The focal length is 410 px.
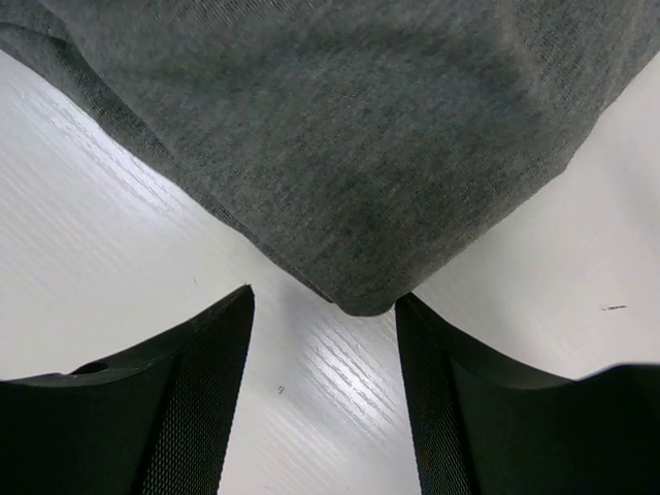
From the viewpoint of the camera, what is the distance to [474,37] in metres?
0.110

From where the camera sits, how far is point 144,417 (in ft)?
0.222

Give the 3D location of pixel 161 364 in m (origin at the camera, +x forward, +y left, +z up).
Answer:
(0.079, 0.035, -0.024)

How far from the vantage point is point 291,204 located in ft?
0.413

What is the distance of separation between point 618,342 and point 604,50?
0.134 meters

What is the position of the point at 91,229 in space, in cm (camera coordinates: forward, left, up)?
(17.4, 10.8, 0.7)

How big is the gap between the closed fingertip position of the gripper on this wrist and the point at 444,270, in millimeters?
61

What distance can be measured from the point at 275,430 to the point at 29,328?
12.9 centimetres

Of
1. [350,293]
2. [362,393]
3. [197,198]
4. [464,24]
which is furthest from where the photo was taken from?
[362,393]

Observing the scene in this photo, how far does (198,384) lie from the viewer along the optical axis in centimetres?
9.3

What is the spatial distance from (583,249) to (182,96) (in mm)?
169

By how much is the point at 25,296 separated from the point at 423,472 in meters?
0.190

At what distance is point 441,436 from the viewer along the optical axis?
0.261 feet

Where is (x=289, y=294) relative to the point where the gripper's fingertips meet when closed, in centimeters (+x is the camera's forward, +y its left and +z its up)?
(3.4, 1.7, -0.3)

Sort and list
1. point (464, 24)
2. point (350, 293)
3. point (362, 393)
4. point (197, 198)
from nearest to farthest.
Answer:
point (464, 24) → point (350, 293) → point (197, 198) → point (362, 393)

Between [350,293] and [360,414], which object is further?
[360,414]

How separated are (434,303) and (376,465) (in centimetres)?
9.8

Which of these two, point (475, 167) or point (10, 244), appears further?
point (10, 244)

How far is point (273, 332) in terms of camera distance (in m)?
0.189

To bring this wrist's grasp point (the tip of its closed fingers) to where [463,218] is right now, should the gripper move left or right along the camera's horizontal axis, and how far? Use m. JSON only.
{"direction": "right", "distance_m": 0.044}

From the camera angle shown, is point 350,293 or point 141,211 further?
point 141,211

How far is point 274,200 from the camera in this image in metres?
0.126

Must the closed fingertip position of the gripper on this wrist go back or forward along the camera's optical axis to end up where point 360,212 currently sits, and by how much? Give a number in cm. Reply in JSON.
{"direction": "back", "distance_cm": 2.5}

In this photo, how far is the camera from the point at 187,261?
0.178 metres

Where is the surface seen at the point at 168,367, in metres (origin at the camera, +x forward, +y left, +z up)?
(0.078, 0.033, -0.024)

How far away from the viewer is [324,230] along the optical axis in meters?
0.126

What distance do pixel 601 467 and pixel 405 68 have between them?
10.6cm
